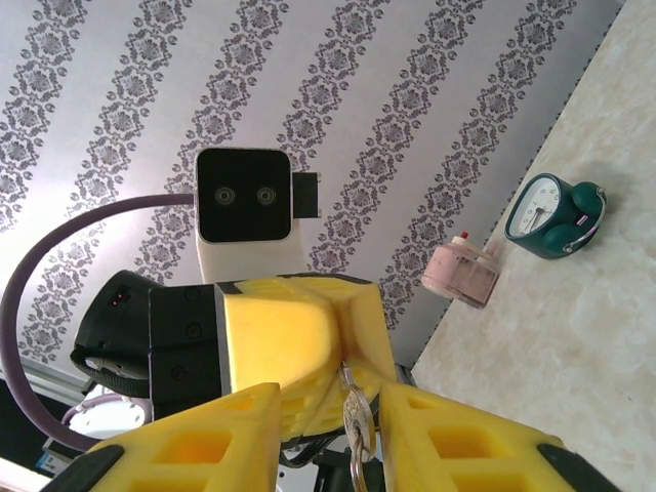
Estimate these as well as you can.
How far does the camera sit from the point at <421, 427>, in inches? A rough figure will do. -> 3 inches
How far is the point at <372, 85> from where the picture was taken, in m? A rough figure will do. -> 0.65 meters
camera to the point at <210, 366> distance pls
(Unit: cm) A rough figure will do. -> 16 centimeters
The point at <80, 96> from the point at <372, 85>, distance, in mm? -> 470 millimeters
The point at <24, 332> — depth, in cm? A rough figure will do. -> 72 centimeters
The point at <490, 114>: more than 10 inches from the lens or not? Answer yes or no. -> Yes
